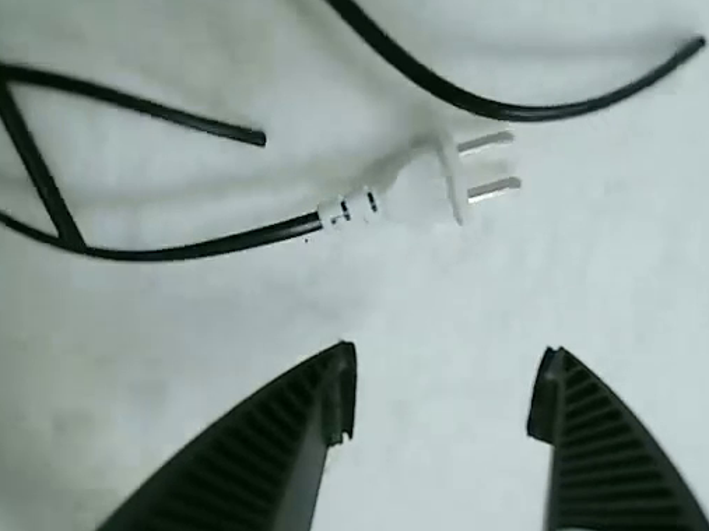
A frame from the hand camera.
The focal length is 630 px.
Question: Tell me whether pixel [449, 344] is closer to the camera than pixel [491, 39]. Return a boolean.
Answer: false

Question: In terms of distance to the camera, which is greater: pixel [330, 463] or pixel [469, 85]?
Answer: pixel [330, 463]

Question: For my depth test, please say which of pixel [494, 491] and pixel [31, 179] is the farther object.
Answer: pixel [494, 491]

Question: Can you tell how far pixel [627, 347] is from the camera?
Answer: 18.9 centimeters

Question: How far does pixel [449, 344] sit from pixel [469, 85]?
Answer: 7.7 centimeters

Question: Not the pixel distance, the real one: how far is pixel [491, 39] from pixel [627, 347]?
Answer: 10.0 centimeters

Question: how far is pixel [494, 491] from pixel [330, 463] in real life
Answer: 5.8 centimeters

